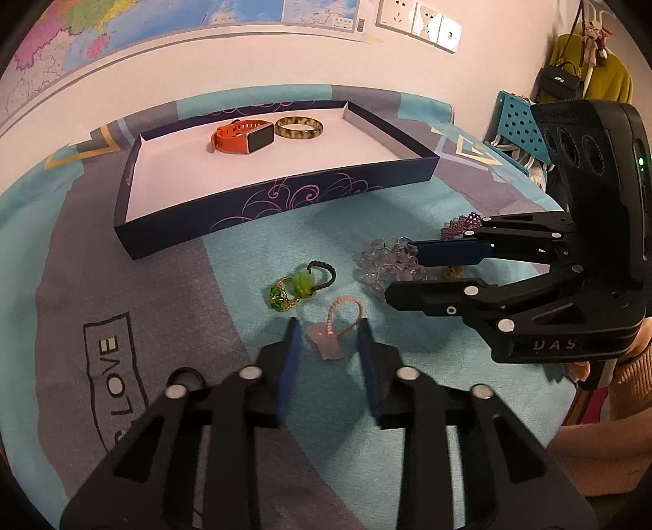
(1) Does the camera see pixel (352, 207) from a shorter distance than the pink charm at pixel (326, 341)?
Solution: no
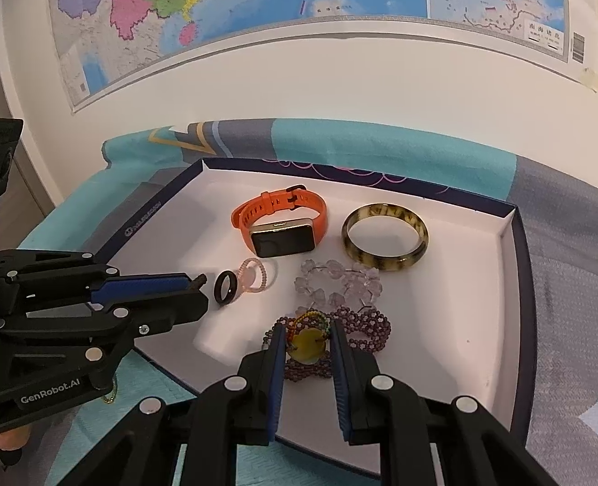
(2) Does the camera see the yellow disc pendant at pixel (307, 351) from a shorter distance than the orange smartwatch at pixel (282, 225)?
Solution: yes
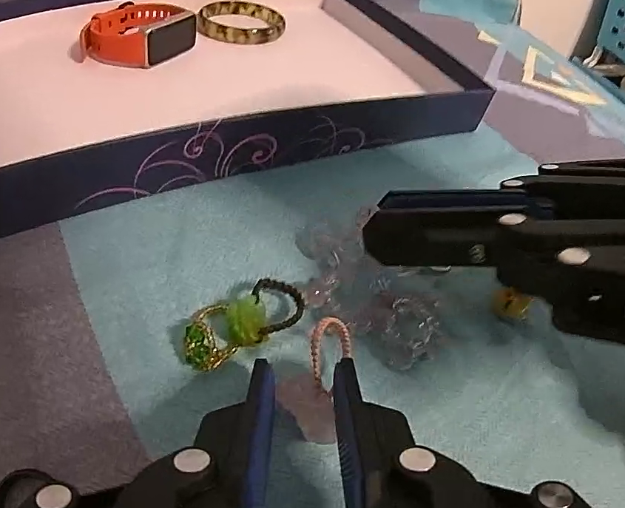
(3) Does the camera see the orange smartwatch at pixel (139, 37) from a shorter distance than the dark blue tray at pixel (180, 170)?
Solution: no
